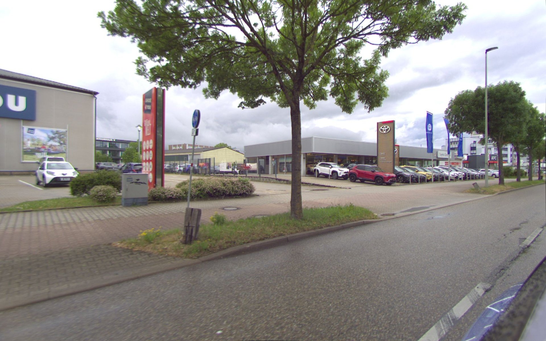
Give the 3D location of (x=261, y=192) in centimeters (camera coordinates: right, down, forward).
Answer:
(-42, 132, 1507)

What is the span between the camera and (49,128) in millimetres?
32780

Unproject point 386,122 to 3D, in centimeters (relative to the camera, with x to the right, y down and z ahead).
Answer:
(1070, -398, 2585)

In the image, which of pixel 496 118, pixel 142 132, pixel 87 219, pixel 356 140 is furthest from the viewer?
pixel 356 140

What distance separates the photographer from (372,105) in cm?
902

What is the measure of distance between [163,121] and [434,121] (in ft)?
92.3

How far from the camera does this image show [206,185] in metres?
12.1

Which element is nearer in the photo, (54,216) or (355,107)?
(54,216)

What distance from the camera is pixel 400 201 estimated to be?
12908 mm

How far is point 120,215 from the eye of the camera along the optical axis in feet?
26.5

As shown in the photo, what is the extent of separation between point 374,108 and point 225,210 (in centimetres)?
577

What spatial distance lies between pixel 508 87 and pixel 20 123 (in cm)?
4699

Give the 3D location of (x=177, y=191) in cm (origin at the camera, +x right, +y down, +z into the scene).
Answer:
(-369, 91, 1127)

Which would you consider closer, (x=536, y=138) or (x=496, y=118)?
(x=496, y=118)

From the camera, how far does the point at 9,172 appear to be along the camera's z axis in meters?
30.3

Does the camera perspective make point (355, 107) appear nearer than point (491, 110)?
Yes

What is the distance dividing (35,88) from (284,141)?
94.6 ft

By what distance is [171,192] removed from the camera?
11048 millimetres

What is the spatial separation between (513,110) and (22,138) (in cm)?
4806

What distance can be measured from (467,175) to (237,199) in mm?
37391

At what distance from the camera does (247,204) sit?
10.7m

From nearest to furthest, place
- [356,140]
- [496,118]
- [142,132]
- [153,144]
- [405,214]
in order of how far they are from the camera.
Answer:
[405,214] < [153,144] < [142,132] < [496,118] < [356,140]

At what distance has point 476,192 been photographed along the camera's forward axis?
18.1 m
